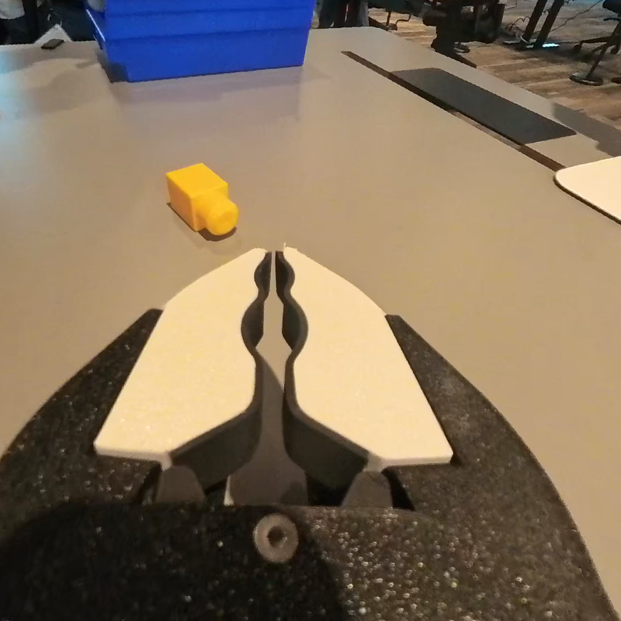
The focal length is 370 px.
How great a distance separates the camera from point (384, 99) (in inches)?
19.09

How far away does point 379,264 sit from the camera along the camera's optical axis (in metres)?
0.27

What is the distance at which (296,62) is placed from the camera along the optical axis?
54.0 cm

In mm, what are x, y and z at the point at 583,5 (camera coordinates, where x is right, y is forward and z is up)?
(3604, 4994, 4108)

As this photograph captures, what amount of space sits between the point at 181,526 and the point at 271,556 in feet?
0.04

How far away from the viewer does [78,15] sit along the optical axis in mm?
1311

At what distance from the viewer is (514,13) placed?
457.9cm

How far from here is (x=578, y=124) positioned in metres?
0.48

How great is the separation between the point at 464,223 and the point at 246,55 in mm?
404

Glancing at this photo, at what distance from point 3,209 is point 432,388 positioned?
33.3 cm

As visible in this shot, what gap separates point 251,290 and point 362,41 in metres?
0.78

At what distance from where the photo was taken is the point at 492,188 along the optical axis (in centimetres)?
35.7

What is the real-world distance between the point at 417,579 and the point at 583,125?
0.60 meters

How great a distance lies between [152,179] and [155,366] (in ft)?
0.94

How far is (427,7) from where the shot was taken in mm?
2356

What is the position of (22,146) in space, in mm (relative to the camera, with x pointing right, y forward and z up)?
(-280, 322, 161)

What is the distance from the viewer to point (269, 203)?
30.5 centimetres

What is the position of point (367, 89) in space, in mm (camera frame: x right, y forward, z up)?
(78, 504, 312)
